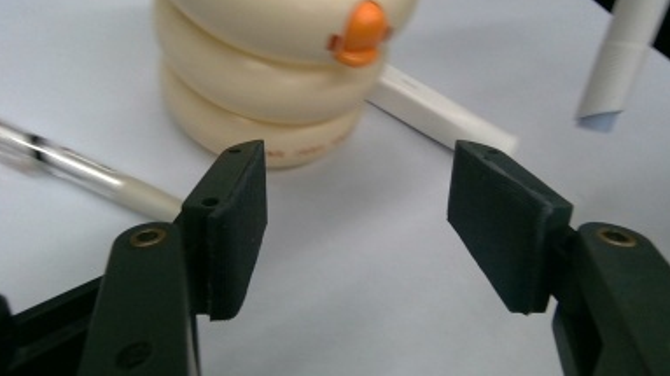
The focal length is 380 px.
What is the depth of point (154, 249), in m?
0.068
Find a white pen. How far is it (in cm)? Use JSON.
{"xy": [23, 147], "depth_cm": 15.0}
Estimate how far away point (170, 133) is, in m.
0.180
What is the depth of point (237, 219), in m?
0.077
